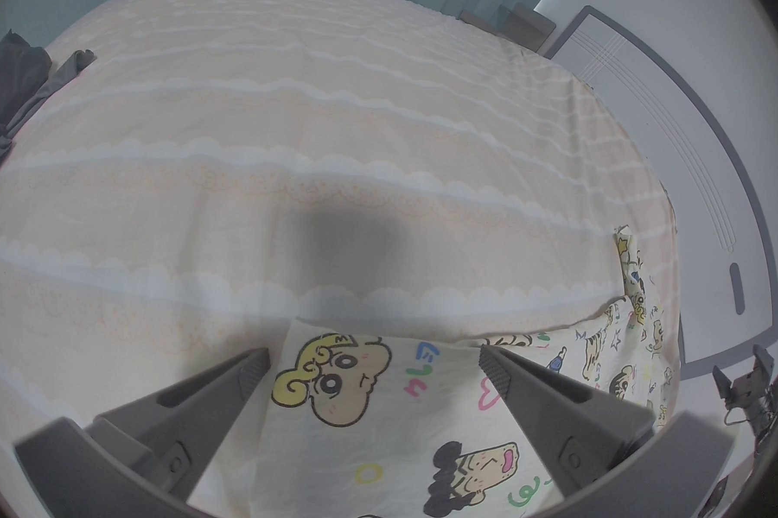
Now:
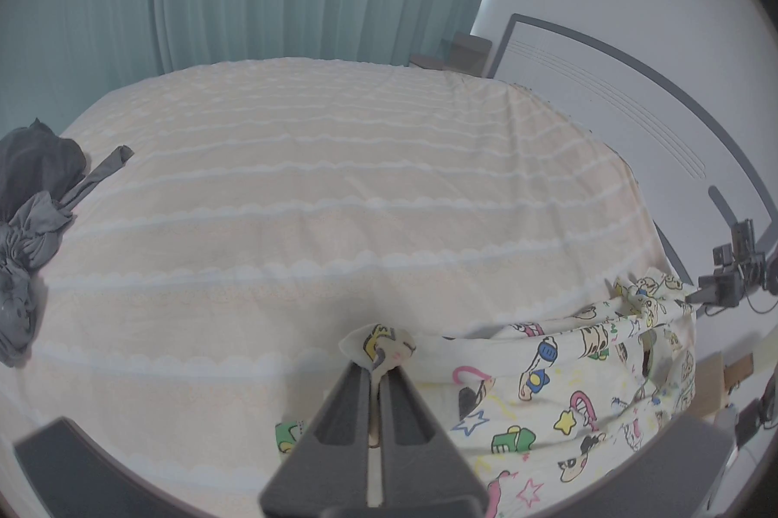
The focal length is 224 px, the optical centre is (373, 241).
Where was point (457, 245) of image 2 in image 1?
[527, 281]
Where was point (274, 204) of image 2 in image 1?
[244, 149]
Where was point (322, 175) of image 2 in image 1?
[340, 113]
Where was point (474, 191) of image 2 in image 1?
[545, 195]
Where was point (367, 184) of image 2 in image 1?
[412, 145]
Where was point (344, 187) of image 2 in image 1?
[374, 140]
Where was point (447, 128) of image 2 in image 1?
[509, 99]
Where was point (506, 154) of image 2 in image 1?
[569, 153]
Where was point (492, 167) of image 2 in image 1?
[558, 166]
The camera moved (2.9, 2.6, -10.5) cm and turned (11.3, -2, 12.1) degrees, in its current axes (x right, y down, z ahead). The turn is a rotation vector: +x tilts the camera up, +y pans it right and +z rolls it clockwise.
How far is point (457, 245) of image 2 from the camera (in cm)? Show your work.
In image 1: (527, 281)
Lens distortion: too large to triangulate
Depth by eye ~ 23.2 cm
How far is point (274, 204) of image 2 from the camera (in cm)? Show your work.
In image 1: (244, 149)
Lens distortion: too large to triangulate
Depth by eye ~ 22.7 cm
